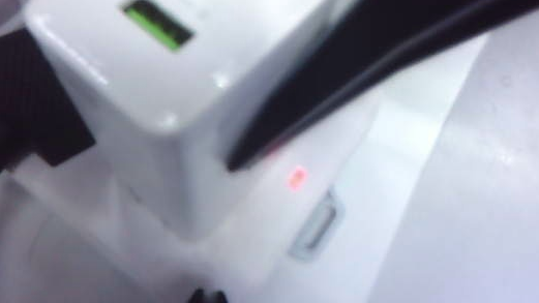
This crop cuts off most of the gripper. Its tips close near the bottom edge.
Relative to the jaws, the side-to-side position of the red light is 2.3 cm right.
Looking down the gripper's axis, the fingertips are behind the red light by 6.3 cm.
